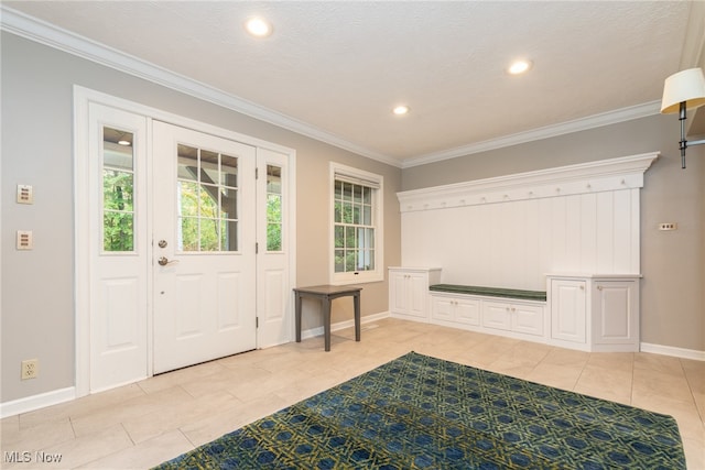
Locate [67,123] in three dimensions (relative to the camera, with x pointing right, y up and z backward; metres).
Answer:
(-2.15, 0.84, -2.46)

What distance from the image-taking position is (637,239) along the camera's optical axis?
11.9ft

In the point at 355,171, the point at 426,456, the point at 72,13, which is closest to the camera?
the point at 426,456

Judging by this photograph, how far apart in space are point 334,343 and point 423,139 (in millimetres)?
3080

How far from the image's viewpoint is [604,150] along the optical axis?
393 cm

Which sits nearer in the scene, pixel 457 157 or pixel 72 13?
pixel 72 13

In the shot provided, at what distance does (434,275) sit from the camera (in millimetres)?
5211

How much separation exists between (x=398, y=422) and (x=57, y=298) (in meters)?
2.59

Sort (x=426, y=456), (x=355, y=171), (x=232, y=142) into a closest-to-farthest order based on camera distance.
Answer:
(x=426, y=456) < (x=232, y=142) < (x=355, y=171)

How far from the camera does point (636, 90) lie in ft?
10.8

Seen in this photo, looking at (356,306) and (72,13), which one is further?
(356,306)

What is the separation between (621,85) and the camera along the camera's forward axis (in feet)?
10.4

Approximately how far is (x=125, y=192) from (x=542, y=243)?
475cm

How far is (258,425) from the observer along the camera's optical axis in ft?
6.83

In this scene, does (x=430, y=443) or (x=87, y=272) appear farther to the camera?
(x=87, y=272)

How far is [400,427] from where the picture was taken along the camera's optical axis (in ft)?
6.77

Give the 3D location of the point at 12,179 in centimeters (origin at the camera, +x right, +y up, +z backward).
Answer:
(-232, 38, -222)

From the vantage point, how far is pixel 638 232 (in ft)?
11.9

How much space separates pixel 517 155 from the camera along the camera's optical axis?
4.60 m

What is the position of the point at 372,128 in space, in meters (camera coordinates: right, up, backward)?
(0.27, 1.41, -4.30)

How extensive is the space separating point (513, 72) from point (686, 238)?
2.58 meters

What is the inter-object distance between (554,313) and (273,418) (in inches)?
131

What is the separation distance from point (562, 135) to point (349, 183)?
115 inches
